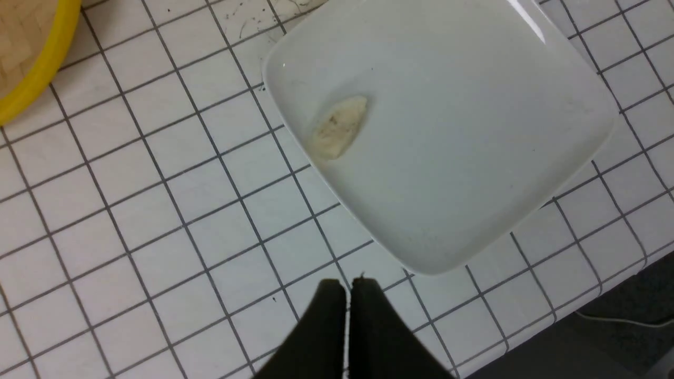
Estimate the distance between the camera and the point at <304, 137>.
0.384 m.
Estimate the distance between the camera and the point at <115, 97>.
0.390 m.
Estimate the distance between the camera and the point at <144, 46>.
0.397 m.
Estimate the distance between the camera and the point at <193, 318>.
0.373 m.
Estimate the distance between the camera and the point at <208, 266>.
0.379 m.
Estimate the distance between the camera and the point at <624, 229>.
0.414 m.
